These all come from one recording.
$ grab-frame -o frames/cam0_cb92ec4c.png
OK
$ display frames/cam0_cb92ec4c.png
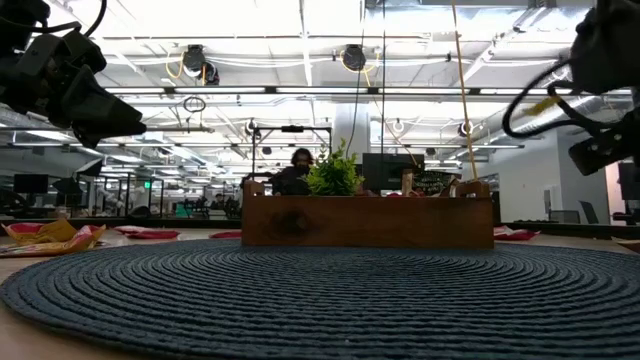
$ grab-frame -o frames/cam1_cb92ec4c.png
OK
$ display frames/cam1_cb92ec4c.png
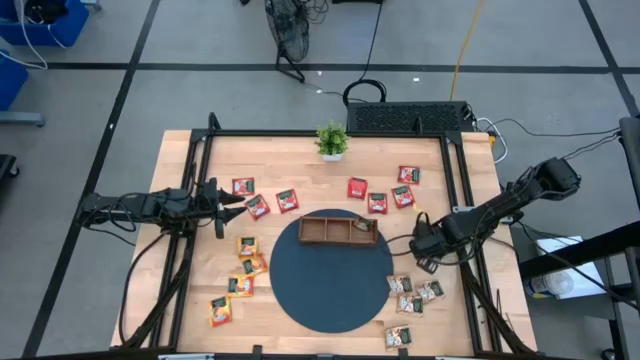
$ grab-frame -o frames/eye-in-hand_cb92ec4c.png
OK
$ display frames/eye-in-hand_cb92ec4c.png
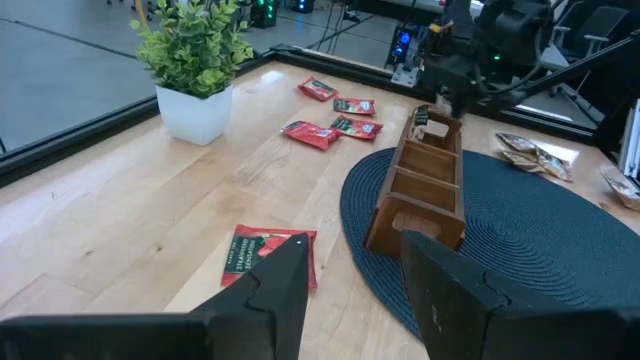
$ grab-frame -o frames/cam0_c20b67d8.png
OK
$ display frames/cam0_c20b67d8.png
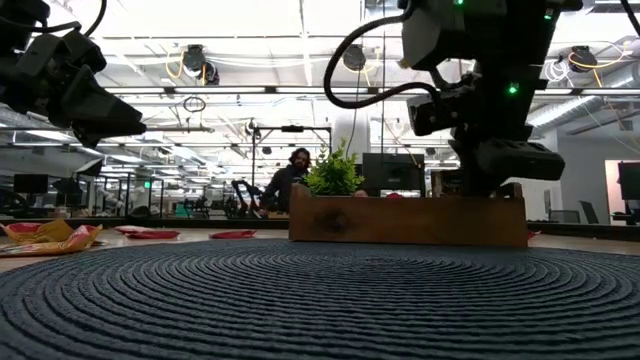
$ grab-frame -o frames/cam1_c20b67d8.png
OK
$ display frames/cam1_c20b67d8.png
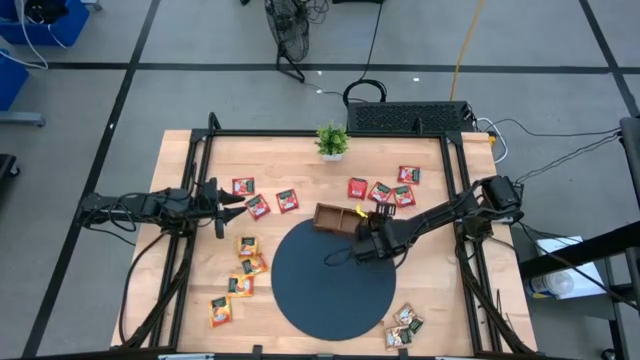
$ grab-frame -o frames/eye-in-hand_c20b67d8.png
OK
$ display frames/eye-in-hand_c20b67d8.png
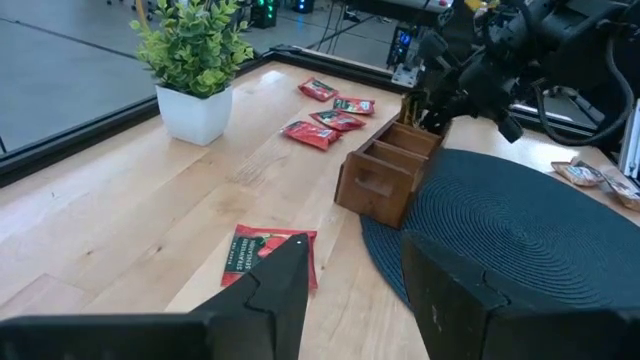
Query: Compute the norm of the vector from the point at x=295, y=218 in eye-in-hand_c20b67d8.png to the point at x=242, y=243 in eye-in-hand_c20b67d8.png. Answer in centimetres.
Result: Roughly 6.3 cm in a straight line.
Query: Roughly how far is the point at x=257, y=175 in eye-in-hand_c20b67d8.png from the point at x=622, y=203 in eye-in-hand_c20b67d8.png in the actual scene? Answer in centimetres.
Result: The distance is about 53.4 cm.
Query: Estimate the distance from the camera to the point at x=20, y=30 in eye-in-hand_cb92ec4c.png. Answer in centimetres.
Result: 291.5 cm.
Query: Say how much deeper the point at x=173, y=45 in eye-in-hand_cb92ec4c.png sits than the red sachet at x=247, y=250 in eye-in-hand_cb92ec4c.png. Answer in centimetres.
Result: The point at x=173, y=45 in eye-in-hand_cb92ec4c.png is farther by 5.3 cm.
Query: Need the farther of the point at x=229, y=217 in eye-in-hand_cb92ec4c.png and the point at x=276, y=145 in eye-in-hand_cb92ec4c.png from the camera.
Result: That would be the point at x=276, y=145 in eye-in-hand_cb92ec4c.png.
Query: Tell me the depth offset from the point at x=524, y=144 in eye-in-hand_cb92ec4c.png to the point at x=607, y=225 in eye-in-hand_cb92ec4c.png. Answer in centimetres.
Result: Close to -14.0 cm.
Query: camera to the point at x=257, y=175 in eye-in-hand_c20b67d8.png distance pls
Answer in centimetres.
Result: Somewhere near 38.1 cm.
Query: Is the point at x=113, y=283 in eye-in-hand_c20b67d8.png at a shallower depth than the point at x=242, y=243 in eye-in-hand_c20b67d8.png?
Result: Yes
